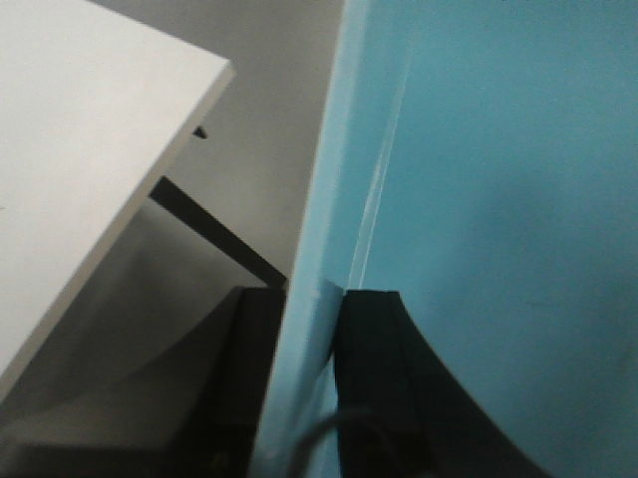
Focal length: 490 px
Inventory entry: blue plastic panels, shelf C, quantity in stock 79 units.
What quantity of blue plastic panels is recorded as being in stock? 79 units
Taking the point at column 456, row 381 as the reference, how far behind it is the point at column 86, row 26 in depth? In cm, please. The point at column 86, row 26 is 45.9 centimeters farther back.
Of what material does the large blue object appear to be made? Smooth plastic
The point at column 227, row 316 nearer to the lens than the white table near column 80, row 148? yes
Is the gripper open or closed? The gripper is closed around the edge of the blue object.
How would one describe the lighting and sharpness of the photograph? Dim lighting, somewhat blurred
